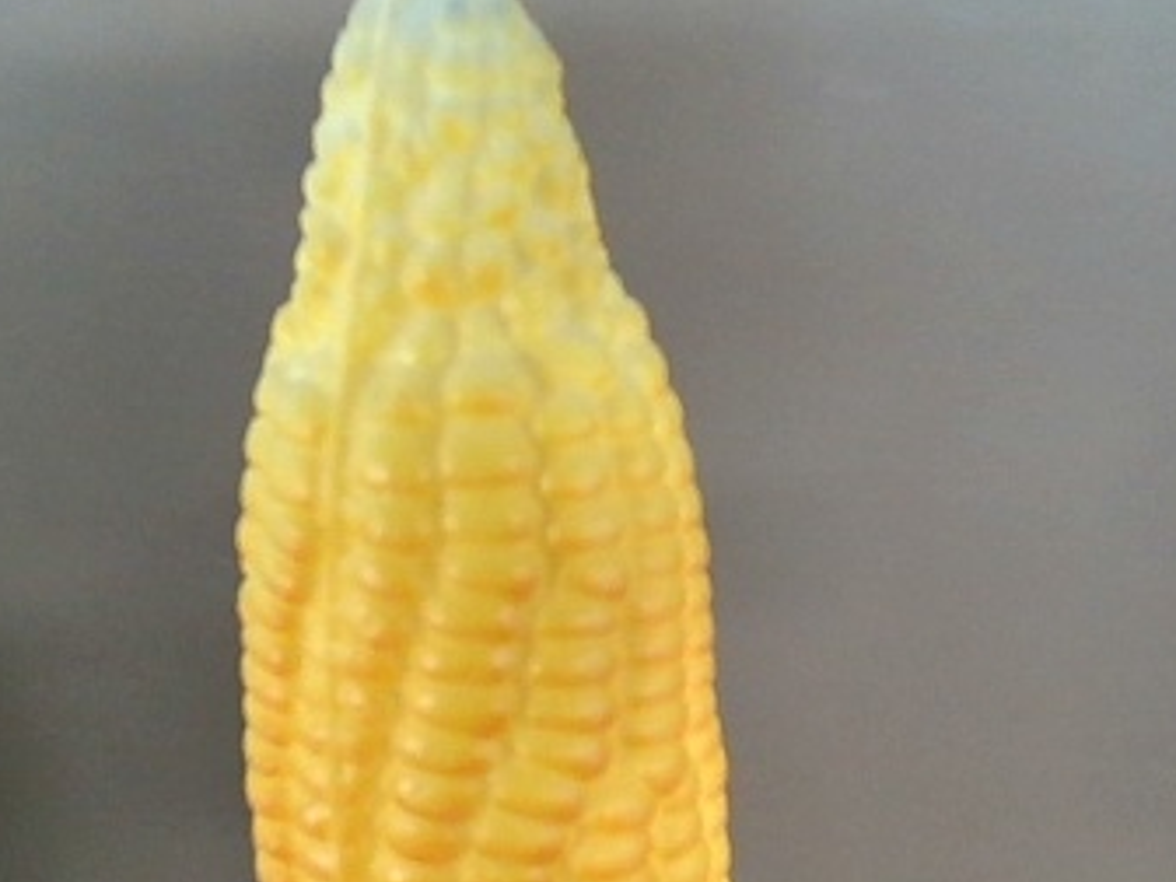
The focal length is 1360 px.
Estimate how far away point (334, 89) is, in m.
0.125
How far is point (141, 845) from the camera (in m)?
0.390
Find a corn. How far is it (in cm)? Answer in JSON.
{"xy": [477, 631], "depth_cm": 11.3}
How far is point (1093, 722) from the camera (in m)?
0.331
